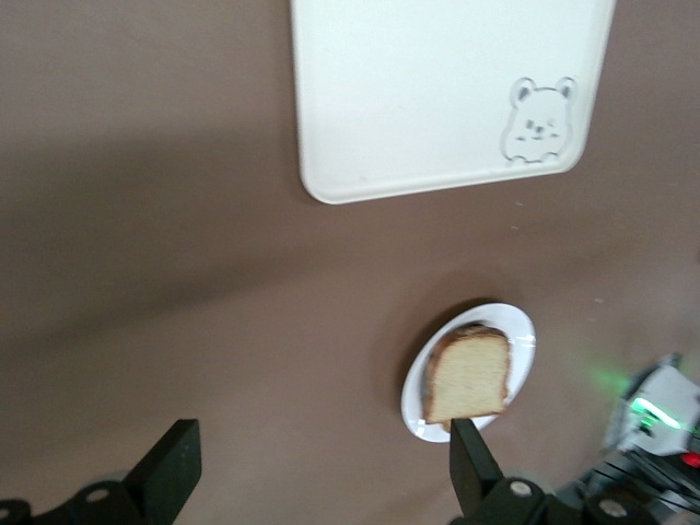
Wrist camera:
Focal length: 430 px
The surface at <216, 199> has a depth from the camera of 37cm.
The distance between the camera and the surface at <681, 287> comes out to 84cm.
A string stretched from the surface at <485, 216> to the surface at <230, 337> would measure 33cm.
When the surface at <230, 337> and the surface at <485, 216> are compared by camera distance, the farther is the surface at <485, 216>.
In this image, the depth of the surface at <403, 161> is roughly 44cm.
